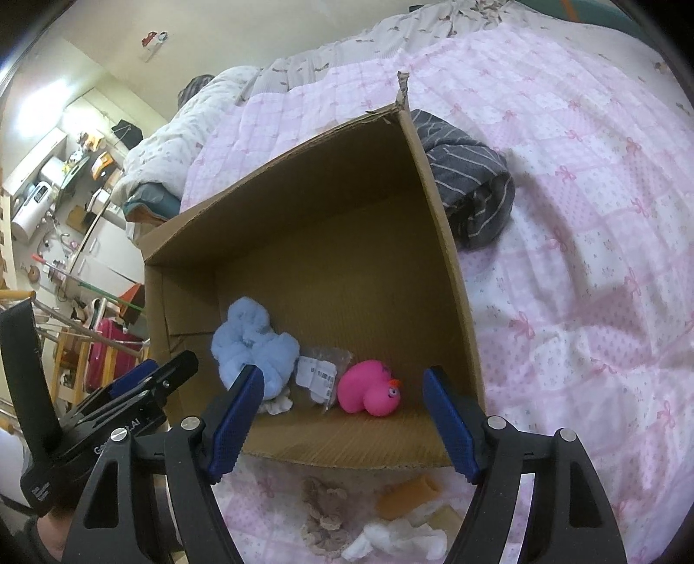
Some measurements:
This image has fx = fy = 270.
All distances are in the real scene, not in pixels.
Compute the norm of the vector from pixel (417, 517) to pixel (309, 514).
=> ~10.2 cm
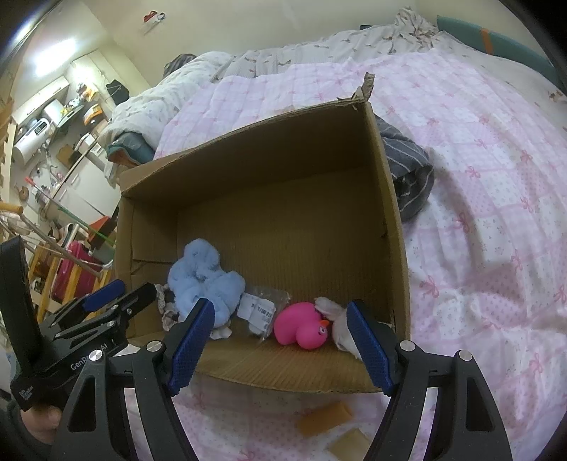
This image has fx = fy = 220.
Compute the norm of the vector from pixel (302, 407) to pixel (235, 85).
=> ~88.4 cm
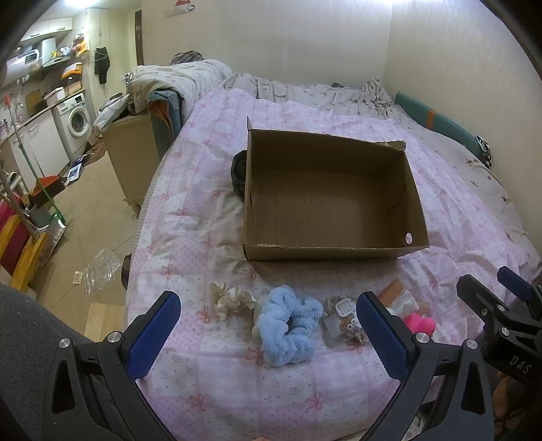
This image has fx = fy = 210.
Compute the norm of the vector from pixel (153, 333) to pixel (275, 200).
=> ~31.5 cm
